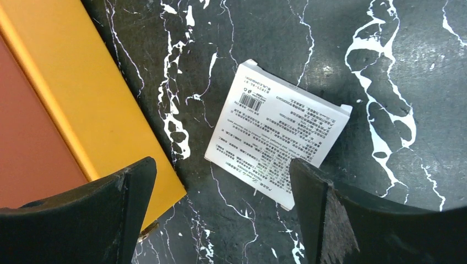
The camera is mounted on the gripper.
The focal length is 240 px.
Compare the flat white printed packet located at [275, 132] and the box located at [82, 99]: which is nearer the fingertips?
Answer: the flat white printed packet
